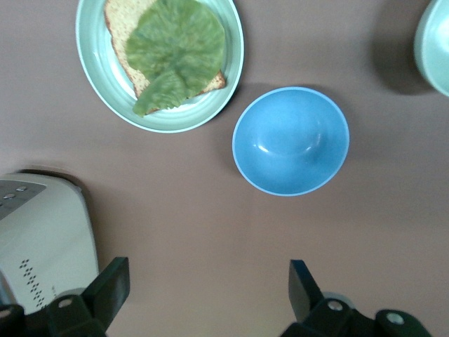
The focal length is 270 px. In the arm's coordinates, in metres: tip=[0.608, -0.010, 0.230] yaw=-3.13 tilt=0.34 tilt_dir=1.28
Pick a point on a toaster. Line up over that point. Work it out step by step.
Toaster: pixel (42, 239)
Going straight down, the gripper lands at: (233, 161)
Gap right in the picture ~ -0.244 m
Gap up in the picture ~ -0.091 m
Picture right, in the arm's axes = (cos(yaw), sin(yaw)) = (cos(-3.13), sin(-3.13)) = (-1.000, -0.012)
Picture up, in the arm's axes = (-sin(yaw), cos(yaw)) = (0.012, -1.000)
Move = gap right * picture right + gap up * picture up = -0.244 * (-1.000, -0.012) + (-0.091) * (0.012, -1.000) = (0.243, 0.094) m
Goal = tip + move = (0.608, -0.010) + (0.243, 0.094) = (0.851, 0.084) m
Length of the move = sqrt(0.243**2 + 0.094**2) = 0.261 m
Lined up before the move (within 0.02 m)? 0.261 >= 0.02, so no
